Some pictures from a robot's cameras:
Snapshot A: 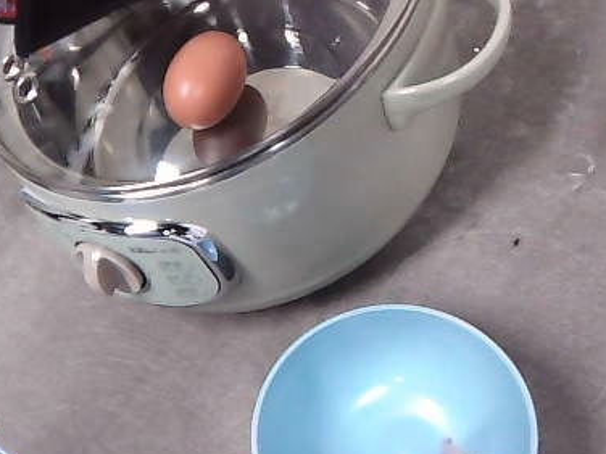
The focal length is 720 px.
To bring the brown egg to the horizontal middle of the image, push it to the right.
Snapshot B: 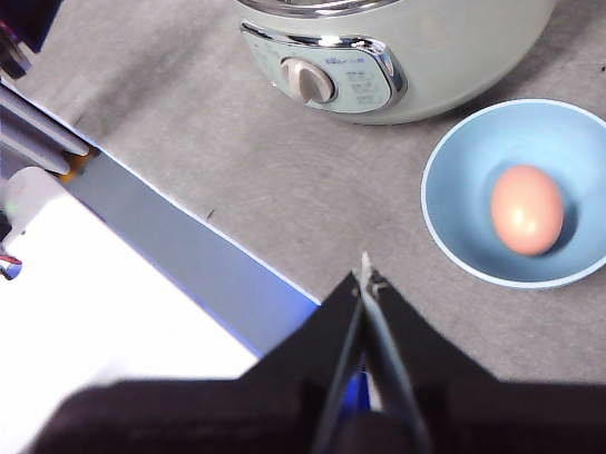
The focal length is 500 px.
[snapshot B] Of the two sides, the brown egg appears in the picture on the right.
